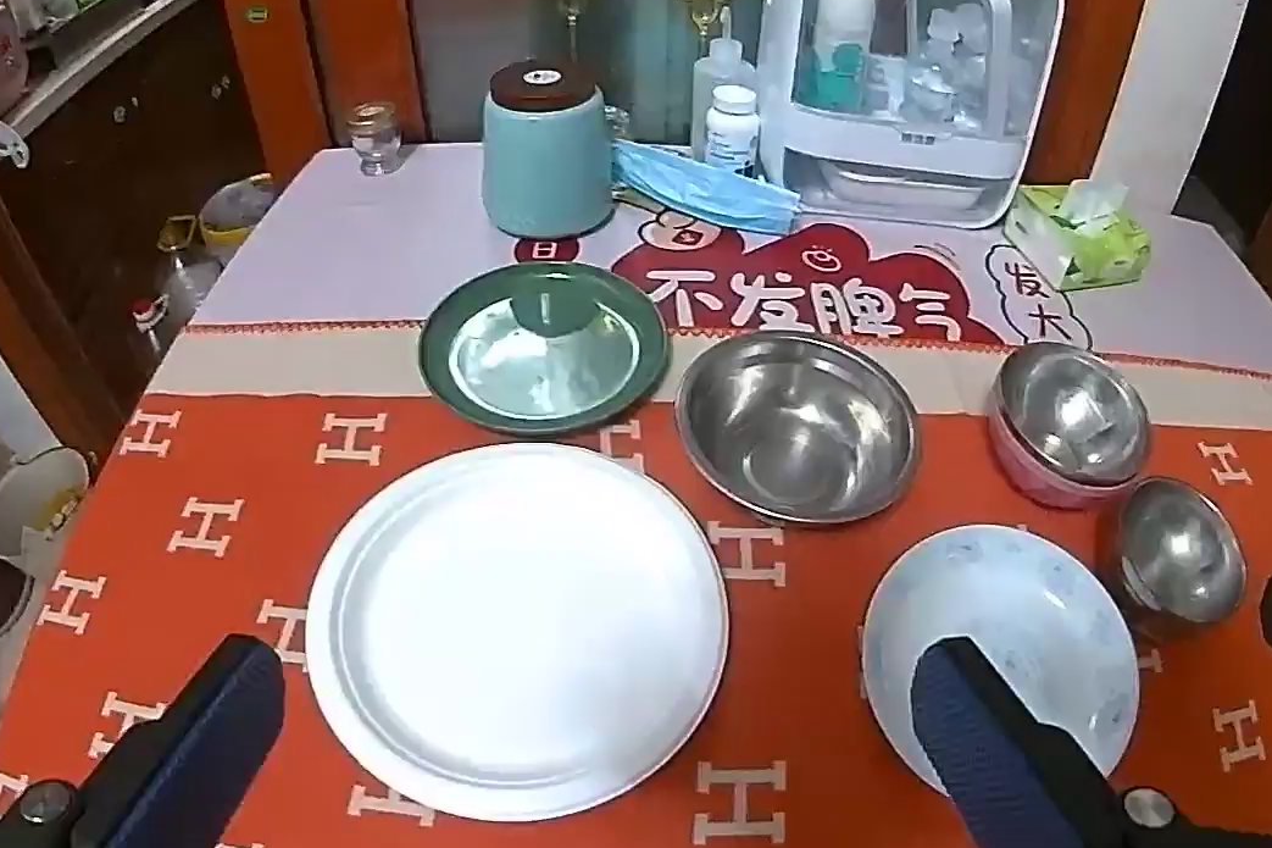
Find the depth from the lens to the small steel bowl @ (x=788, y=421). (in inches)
19.6in
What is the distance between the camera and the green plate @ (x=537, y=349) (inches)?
21.9in
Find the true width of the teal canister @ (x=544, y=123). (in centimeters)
10.7cm
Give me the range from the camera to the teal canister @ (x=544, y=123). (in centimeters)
56.5cm
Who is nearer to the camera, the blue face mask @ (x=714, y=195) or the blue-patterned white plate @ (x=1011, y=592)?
The blue-patterned white plate
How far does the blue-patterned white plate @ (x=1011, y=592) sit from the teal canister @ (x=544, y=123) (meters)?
0.482m
